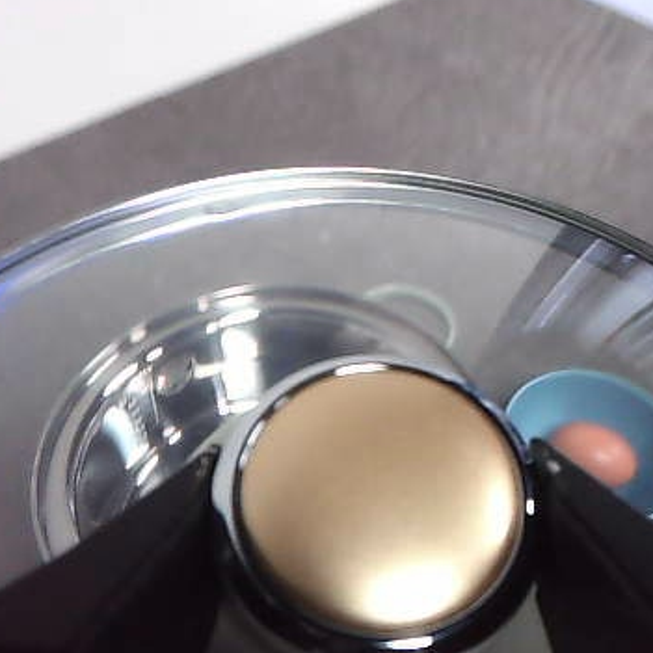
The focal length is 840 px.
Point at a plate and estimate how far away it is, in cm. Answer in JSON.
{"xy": [642, 428], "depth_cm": 57.4}
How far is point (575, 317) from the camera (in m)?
0.225
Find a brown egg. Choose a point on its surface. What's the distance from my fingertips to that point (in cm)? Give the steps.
Where the fingertips would meet: pixel (375, 469), depth ≈ 13.3 cm
Brown egg: pixel (594, 451), depth ≈ 57.5 cm
Ahead = object depth - fingertip depth = 57.5 - 13.3 = 44.2 cm
Right of the fingertips ≈ 14.9 cm
Down from the fingertips ≈ 7.7 cm
Straight-line distance = √(ahead² + right² + down²) = √(44.2² + 14.9² + 7.7²) = 47.3 cm
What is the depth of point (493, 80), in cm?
95.8
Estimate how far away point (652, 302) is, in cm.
21.9
